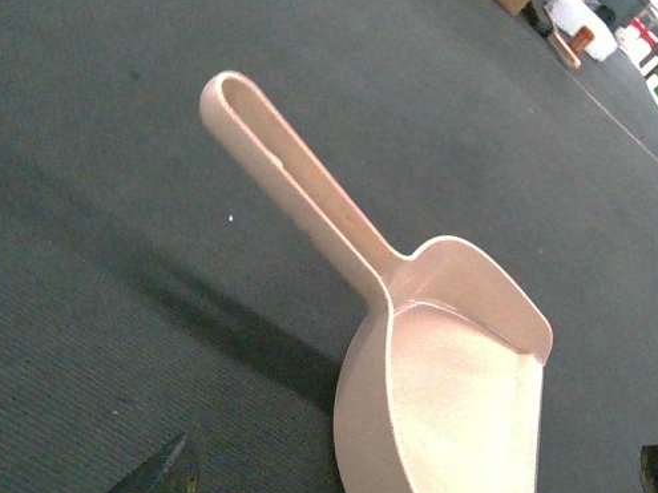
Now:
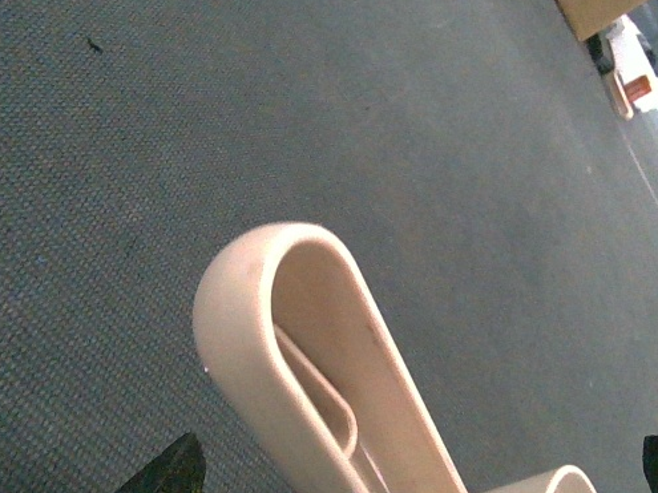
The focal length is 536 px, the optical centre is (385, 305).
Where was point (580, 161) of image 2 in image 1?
[520, 104]
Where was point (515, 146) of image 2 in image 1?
[445, 99]
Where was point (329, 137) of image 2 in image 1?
[279, 105]
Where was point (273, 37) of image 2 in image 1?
[228, 54]
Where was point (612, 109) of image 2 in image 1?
[559, 62]
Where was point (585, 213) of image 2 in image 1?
[528, 140]
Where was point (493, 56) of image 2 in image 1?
[416, 40]
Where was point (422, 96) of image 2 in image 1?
[350, 74]
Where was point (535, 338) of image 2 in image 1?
[477, 218]
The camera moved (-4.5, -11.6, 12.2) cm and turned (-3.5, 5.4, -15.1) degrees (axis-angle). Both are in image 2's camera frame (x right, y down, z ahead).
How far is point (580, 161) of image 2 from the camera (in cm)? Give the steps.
Same point in image 1: (520, 104)
Lens distortion: small
Without the rotation = (520, 104) rotated by (3.5, -5.4, 15.1) degrees = (522, 107)
Parallax in x = 522 - 580 = -58 px
Pixels from centre = 522 - 385 = 137 px
Depth = (focal length × move right - pixels from centre × move ahead) / parallax = (536 × (-4.5) - 137 × 12.2) / (-58) = (-2412 - 1671.4) / (-58) = -4083.4 / (-58) = 70.4 cm
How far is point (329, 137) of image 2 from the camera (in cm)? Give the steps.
Same point in image 1: (279, 105)
Lens distortion: small
Without the rotation = (279, 105) rotated by (3.5, -5.4, 15.1) degrees = (286, 34)
Parallax in y = 34 - 137 = -103 px
Pixels from centre = 34 - 305 = -271 px
Depth = (focal length × move down - pixels from centre × move ahead) / parallax = (536 × (-11.6) - (-271) × 12.2) / (-103) = (-6217.6 - (-3306.2)) / (-103) = -2911.4 / (-103) = 28.3 cm
